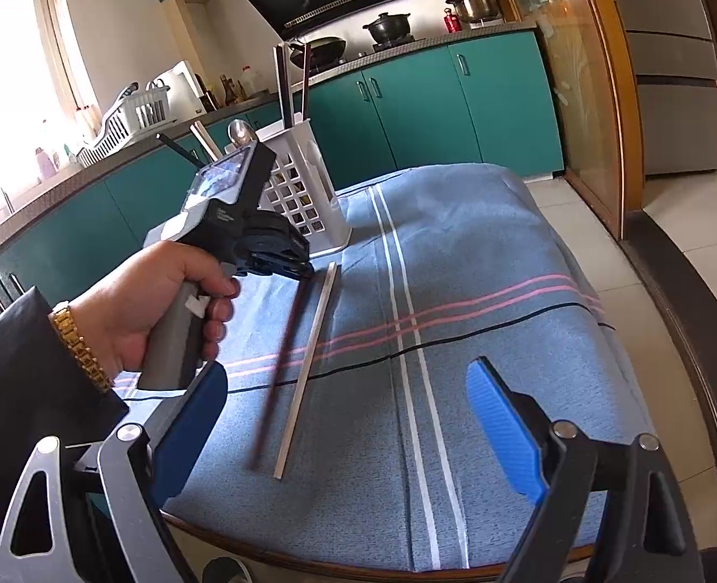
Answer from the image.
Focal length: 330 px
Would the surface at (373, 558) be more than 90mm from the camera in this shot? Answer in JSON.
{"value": true}

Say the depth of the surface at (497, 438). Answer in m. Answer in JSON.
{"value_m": 0.090}

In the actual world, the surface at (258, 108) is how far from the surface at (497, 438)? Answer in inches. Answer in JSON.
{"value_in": 59.4}

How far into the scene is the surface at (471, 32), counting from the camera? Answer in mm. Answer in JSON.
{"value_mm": 1053}

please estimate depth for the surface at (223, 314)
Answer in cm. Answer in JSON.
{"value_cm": 21.8}

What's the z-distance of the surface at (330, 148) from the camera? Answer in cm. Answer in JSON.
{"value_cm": 157.0}

